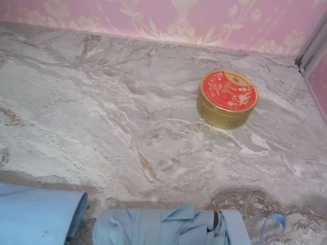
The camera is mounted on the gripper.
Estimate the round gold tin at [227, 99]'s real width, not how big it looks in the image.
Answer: Roughly 9.1 centimeters
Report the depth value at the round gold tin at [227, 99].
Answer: Roughly 31.1 centimeters
